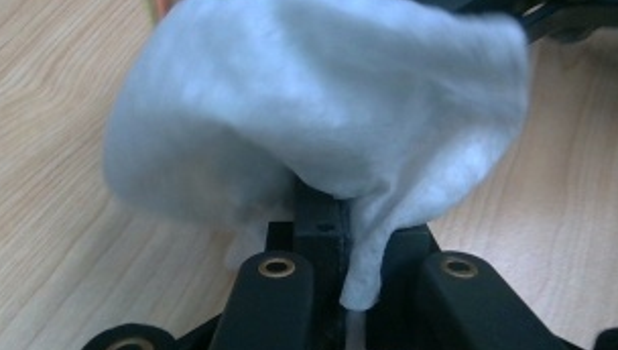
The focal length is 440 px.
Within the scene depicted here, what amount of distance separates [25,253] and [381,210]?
0.112 meters

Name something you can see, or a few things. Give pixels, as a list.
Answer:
- bunched white wipe (318, 112)

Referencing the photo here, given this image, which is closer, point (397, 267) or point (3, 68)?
point (397, 267)

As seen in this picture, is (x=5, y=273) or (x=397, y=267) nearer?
(x=397, y=267)

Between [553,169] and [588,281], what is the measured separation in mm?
42

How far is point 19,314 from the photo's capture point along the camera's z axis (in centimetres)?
12.3

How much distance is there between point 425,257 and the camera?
3.17 inches

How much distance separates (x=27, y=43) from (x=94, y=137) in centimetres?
5.4

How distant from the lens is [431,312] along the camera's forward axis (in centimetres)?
6.8

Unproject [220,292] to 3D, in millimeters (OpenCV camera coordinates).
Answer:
(-27, 35, 132)

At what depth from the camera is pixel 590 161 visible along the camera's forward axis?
0.559 feet

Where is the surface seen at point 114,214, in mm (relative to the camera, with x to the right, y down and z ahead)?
(-62, 13, 140)

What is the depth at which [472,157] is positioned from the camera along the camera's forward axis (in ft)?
0.260

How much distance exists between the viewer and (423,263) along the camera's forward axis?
0.074 m

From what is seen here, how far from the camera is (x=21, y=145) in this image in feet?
0.487

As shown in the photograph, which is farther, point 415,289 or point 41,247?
point 41,247

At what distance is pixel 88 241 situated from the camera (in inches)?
5.32

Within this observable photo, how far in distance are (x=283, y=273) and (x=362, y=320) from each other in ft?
0.072
